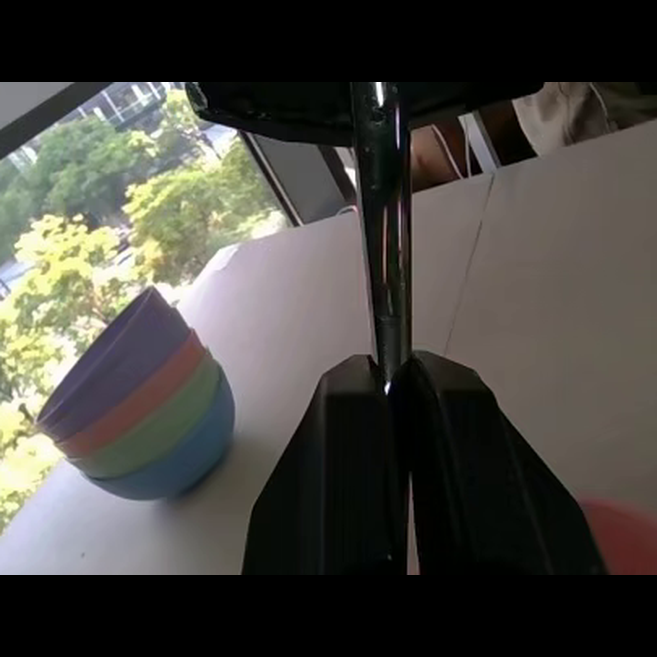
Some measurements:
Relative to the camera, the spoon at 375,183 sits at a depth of 4 inches.
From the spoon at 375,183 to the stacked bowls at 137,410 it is 15 inches.
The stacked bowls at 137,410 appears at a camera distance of 17 inches.
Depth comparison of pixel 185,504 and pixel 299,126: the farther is pixel 185,504.
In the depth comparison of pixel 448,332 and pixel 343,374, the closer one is pixel 343,374.
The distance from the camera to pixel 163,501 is 18 inches.
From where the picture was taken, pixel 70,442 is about 17 inches away.
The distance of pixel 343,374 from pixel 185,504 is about 16 inches.
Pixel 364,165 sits 4 inches from the camera.
